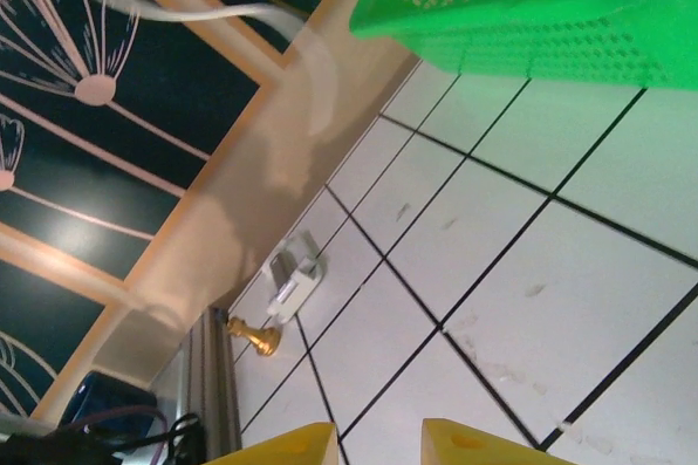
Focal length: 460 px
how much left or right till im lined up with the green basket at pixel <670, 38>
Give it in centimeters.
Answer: Right 12.0 centimeters
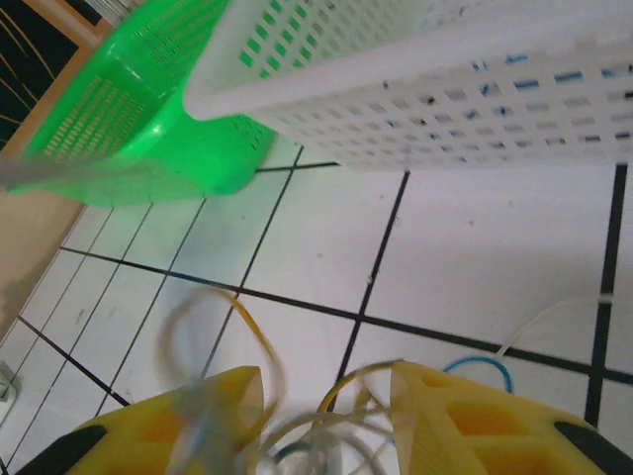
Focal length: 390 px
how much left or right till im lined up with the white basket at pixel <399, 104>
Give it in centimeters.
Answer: Right 2.7 centimeters
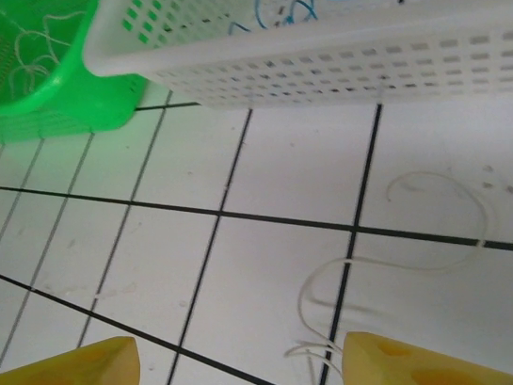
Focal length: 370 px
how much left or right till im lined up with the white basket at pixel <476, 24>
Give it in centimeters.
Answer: Right 7.8 centimeters
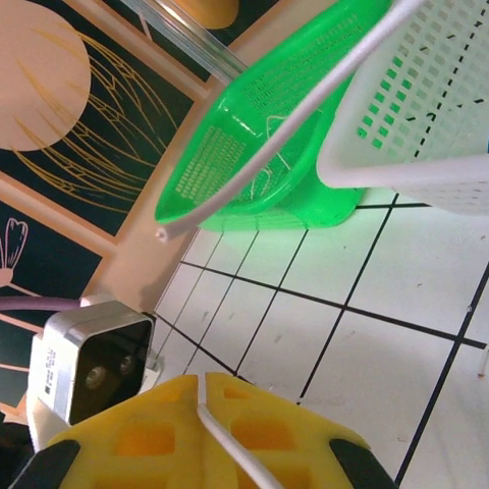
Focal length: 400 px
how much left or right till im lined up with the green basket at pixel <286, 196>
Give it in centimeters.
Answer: Right 7.7 centimeters
